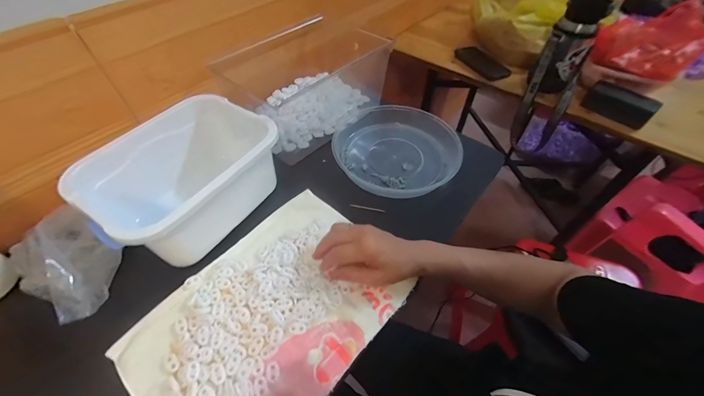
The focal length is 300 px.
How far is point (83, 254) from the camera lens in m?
0.377

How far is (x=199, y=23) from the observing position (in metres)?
0.494

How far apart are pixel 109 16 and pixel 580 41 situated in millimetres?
880

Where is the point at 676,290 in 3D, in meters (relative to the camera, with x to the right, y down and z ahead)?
(1.039, 0.297, 0.946)

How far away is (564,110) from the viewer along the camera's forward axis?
2.245 ft

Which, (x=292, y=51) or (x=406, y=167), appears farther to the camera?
(x=292, y=51)

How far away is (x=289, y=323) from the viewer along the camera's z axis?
1.210 feet

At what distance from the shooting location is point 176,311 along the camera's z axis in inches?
15.28

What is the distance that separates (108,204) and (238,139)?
0.704 ft

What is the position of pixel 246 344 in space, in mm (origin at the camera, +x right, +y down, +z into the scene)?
(-130, 180, 363)

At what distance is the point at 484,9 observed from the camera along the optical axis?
88.7 centimetres

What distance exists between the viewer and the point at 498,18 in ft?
2.785

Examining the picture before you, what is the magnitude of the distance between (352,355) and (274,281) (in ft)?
0.447

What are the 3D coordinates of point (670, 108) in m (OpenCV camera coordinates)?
(0.720, -0.202, 0.669)

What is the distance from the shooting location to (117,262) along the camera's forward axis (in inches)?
15.65

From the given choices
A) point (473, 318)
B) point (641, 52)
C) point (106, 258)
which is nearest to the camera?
point (106, 258)

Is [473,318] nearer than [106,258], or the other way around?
[106,258]

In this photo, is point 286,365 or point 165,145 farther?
point 165,145

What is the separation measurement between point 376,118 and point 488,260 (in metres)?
0.360

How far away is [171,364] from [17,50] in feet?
1.440

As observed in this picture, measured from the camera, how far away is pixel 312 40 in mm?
725

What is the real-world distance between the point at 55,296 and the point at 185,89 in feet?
1.202

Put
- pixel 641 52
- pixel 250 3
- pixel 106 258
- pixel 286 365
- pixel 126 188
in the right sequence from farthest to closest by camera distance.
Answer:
pixel 641 52
pixel 250 3
pixel 126 188
pixel 106 258
pixel 286 365
